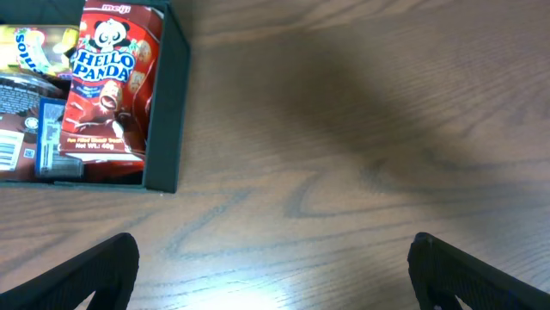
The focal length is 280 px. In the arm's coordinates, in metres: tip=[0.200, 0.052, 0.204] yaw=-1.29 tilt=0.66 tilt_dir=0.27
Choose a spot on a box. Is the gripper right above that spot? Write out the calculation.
Box: at (167, 90)
Spot straight below the gripper: (271, 231)
Offset right in the picture ≈ -0.105 m
Offset up in the picture ≈ 0.135 m
Picture right, in the arm's axes = (cos(yaw), sin(yaw)) = (cos(-1.29), sin(-1.29)) = (0.277, -0.961)
Picture up, in the arm's axes = (-sin(yaw), cos(yaw)) = (0.961, 0.277)
Move = offset right × picture right + offset up × picture up = -0.105 × (0.277, -0.961) + 0.135 × (0.961, 0.277) = (0.101, 0.138) m
Target = tip + move = (0.200, 0.052) + (0.101, 0.138) = (0.301, 0.190) m
Length of the move = √(0.101² + 0.138²) = 0.171 m
Lined up (within 0.02 m)? 0.171 ≥ 0.02, so no
